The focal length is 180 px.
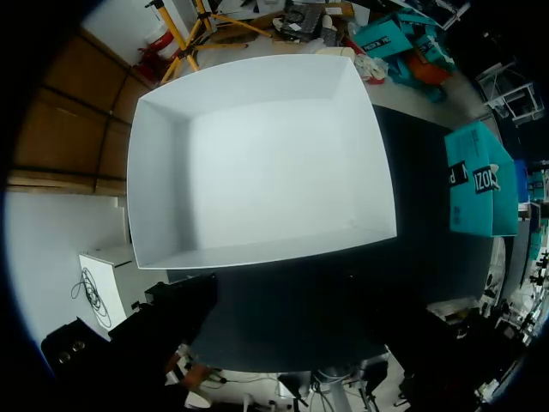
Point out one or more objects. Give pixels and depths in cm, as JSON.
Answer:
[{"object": "white box", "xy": [257, 163], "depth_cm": 34.2}]

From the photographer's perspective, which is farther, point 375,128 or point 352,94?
point 352,94

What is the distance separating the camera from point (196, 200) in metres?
0.34

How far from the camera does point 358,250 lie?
0.35m

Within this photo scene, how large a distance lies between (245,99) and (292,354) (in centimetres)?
59.4

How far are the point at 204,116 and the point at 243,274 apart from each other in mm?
352

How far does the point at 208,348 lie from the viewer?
348mm

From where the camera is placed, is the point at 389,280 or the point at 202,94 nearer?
the point at 202,94

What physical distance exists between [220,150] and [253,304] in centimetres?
32.7

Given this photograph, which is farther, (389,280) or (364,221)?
(389,280)

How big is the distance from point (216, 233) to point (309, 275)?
8.04 inches

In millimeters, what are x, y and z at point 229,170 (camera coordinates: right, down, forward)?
(-100, -81, 342)

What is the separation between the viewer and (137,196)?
0.734 feet

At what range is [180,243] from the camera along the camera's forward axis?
343 millimetres

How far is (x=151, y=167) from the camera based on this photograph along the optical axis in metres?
0.26

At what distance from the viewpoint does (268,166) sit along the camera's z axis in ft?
1.12

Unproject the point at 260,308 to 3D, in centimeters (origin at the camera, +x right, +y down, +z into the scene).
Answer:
(-4.3, 20.7, 34.7)

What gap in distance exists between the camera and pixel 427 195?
0.35 metres
